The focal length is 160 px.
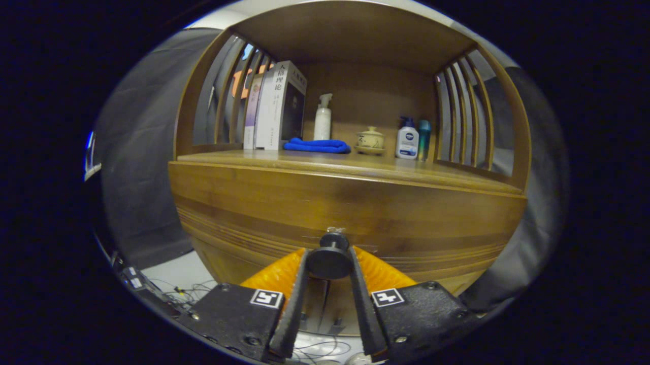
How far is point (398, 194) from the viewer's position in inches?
5.03

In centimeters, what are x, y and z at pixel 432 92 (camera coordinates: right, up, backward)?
(33.6, 34.8, -36.0)

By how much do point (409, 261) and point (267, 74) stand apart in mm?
493

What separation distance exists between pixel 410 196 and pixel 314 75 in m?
0.52

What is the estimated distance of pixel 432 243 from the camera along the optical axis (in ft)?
0.44

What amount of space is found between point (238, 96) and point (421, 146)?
1.675ft

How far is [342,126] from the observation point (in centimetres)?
45.1

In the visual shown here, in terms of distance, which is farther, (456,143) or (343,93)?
(343,93)

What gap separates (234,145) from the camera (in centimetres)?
32.3

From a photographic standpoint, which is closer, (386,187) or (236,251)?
(386,187)

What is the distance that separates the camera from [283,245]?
15.6cm

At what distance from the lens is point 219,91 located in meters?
0.71

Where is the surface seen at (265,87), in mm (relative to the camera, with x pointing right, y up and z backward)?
(-153, 268, -298)

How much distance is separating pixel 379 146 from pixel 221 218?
0.37 m

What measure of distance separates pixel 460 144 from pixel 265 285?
0.44 metres

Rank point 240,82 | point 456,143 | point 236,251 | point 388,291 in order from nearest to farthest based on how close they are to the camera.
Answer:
point 388,291
point 236,251
point 240,82
point 456,143

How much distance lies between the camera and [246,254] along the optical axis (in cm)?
17.0

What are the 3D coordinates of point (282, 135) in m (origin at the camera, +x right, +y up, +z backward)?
(-0.107, 0.130, -0.343)

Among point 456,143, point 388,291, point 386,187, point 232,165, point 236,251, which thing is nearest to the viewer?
point 388,291

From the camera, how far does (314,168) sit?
0.451 feet

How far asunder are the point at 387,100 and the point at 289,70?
0.30 meters

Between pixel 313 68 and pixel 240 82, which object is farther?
pixel 313 68

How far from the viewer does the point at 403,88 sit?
383 mm
